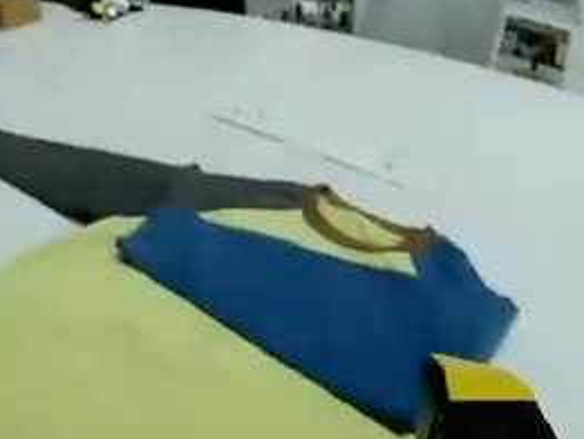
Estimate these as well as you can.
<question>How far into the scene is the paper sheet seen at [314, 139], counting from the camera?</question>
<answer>About 23.9in.</answer>
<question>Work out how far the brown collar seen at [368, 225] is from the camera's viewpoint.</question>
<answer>About 17.7in.</answer>
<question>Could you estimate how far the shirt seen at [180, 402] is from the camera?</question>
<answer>About 10.9in.</answer>
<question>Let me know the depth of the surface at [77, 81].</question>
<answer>It's 29.4in away.</answer>
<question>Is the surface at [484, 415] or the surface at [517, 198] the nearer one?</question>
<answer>Going with the surface at [484, 415].</answer>
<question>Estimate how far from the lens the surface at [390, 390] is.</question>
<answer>Estimated at 11.6in.</answer>
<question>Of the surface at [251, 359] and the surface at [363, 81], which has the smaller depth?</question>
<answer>The surface at [251, 359] is nearer the lens.</answer>
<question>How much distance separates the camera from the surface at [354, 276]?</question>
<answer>Roughly 15.2in from the viewpoint.</answer>
